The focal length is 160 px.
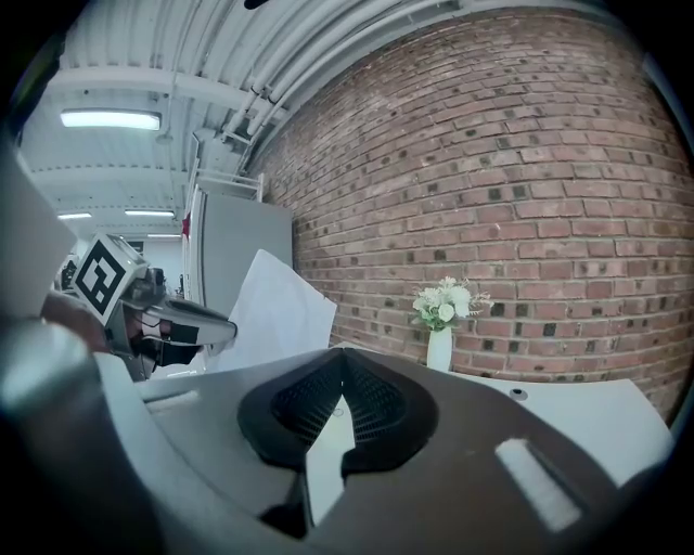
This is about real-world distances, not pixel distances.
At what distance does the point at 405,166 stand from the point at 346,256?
0.46 m

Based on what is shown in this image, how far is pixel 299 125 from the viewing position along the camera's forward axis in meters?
1.04

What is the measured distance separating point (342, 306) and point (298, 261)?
17.45 inches

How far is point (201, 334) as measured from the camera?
140 millimetres

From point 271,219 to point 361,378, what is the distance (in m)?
0.96

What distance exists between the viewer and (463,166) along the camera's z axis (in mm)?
421

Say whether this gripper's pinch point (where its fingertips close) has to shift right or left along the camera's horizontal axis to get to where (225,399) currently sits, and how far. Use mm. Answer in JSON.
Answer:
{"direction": "left", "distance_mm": 35}

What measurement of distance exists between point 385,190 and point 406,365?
2.220ft

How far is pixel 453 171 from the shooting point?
1.460 ft

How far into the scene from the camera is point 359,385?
7.9 centimetres

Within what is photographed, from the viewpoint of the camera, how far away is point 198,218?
56.3 centimetres

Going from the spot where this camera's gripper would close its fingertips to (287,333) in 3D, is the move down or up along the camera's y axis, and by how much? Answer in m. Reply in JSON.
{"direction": "down", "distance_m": 0.033}

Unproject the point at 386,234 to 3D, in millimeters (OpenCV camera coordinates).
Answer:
(159, -148, 630)

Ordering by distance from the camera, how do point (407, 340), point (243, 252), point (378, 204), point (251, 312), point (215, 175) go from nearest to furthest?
point (251, 312) < point (407, 340) < point (378, 204) < point (243, 252) < point (215, 175)

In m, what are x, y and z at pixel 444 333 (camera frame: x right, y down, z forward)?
(0.288, 0.181, 0.425)

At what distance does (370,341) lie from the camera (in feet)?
2.30

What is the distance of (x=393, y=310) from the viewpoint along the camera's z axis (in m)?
0.62

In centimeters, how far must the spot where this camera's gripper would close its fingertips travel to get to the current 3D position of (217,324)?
15.4

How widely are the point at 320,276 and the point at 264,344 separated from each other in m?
0.71

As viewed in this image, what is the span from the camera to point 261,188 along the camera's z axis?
1.27 meters

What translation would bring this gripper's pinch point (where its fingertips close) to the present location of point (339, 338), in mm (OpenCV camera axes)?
(-27, 298, 716)

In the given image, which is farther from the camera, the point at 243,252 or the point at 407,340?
the point at 243,252

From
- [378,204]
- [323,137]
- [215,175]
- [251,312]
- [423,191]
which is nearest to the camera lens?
[251,312]

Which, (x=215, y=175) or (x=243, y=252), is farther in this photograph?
(x=215, y=175)

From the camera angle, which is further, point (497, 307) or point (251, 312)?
point (497, 307)

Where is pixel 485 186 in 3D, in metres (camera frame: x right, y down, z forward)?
(0.436, -0.267, 0.389)

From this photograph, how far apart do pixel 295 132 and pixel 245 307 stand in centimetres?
150.2
